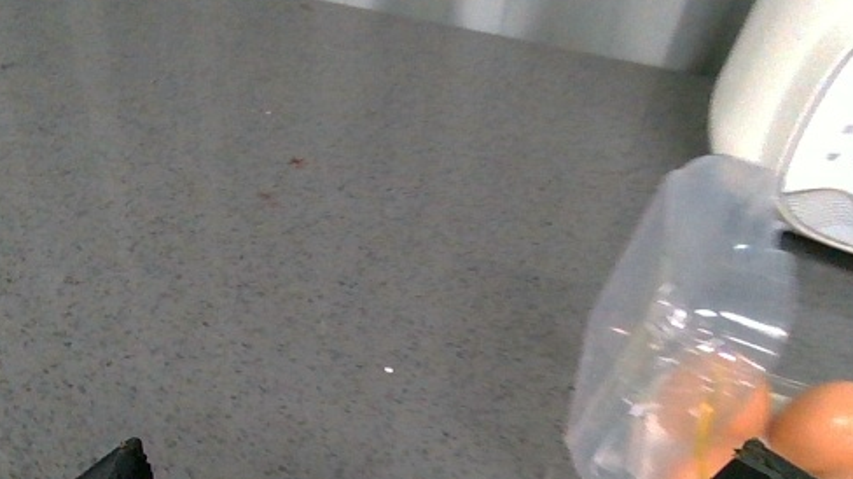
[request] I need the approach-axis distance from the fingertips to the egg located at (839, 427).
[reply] Approx. 12.5 centimetres.
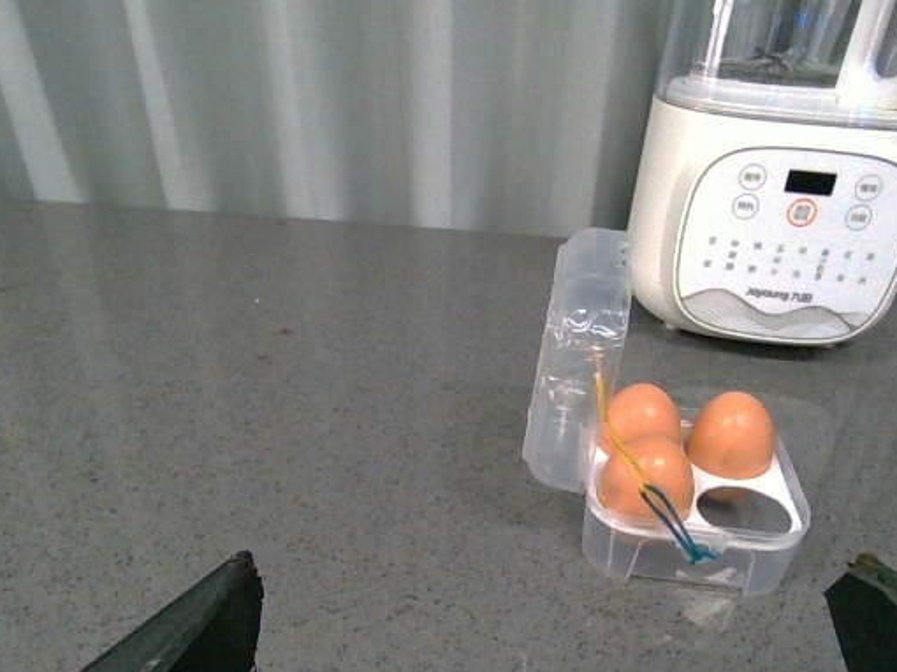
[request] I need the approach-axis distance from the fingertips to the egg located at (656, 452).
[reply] Approx. 18.7 centimetres.
